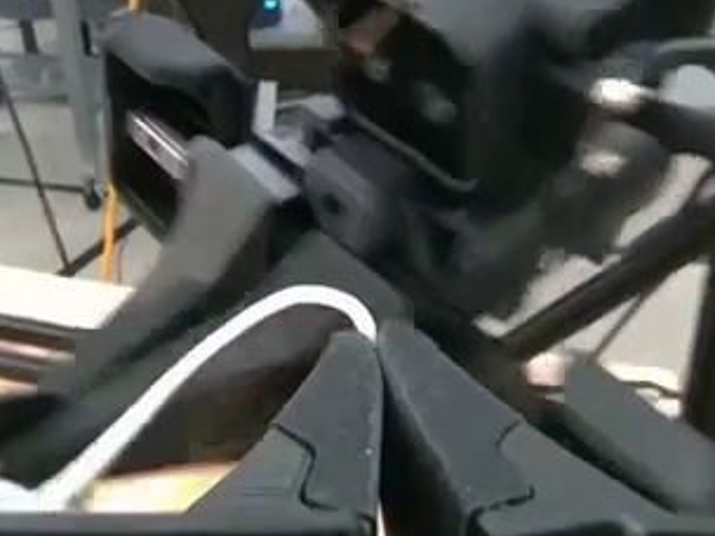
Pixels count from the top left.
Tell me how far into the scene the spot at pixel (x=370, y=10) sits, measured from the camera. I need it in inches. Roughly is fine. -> The spot at pixel (x=370, y=10) has a depth from the camera of 7 inches.
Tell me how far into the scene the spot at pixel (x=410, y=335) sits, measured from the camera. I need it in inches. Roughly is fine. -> The spot at pixel (x=410, y=335) has a depth from the camera of 4 inches.
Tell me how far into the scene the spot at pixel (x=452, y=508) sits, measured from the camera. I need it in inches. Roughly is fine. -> The spot at pixel (x=452, y=508) has a depth from the camera of 3 inches.
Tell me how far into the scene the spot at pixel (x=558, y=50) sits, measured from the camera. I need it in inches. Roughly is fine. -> The spot at pixel (x=558, y=50) has a depth from the camera of 7 inches.
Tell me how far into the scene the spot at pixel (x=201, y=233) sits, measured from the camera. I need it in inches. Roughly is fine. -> The spot at pixel (x=201, y=233) has a depth from the camera of 7 inches.
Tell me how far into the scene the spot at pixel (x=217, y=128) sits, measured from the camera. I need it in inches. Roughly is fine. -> The spot at pixel (x=217, y=128) has a depth from the camera of 8 inches.
